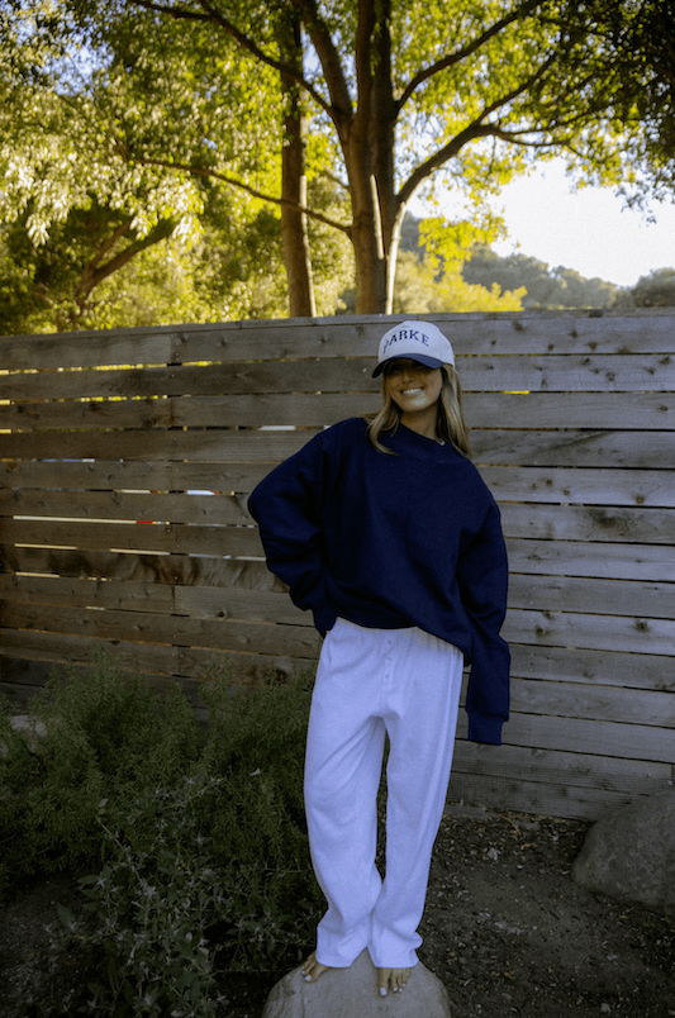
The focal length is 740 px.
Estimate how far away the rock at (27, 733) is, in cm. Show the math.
Edge pixels: (0, 742), (41, 742)
True size ≈ 18.5 cm
Apparent size = 41 - 0 = 41 px
Depth = focal length × true size / apparent size = 740 × 18.5 / 41 = 333.9 cm
